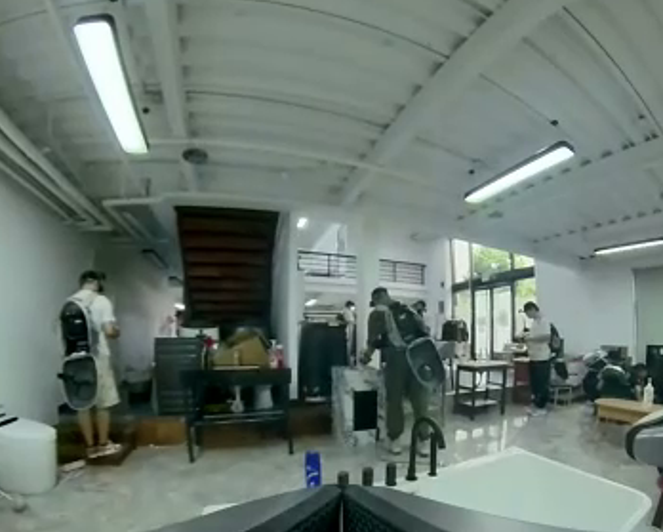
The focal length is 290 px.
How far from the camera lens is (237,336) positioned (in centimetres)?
329.7

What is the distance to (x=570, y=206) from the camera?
3497mm

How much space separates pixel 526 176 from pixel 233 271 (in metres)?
4.107

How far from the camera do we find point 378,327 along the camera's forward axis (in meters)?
2.545

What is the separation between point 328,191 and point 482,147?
187.7 cm

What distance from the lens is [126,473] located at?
1.773m

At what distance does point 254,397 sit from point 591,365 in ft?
18.918

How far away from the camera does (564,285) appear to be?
18.374ft

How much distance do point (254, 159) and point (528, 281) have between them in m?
5.891

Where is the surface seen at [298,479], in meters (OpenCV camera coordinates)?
(-0.289, 1.701, 1.901)

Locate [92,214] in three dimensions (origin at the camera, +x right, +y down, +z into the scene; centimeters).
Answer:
(-282.4, -76.2, 299.3)

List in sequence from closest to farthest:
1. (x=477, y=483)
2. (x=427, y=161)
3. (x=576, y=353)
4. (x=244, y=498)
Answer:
1. (x=477, y=483)
2. (x=244, y=498)
3. (x=427, y=161)
4. (x=576, y=353)

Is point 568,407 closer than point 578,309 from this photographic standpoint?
Yes

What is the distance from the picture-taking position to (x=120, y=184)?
3.046 m

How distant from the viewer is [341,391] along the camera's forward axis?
2895 millimetres

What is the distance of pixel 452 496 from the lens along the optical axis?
80.2 centimetres

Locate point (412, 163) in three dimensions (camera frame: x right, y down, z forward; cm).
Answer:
(87.0, -115.4, 316.4)

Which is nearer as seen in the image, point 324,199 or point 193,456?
point 193,456

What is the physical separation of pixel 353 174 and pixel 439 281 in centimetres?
338.6

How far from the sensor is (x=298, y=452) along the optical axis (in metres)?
2.467

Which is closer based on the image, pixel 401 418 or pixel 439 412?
pixel 401 418

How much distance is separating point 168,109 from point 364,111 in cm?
155.1

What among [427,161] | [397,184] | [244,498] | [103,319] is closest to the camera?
[244,498]
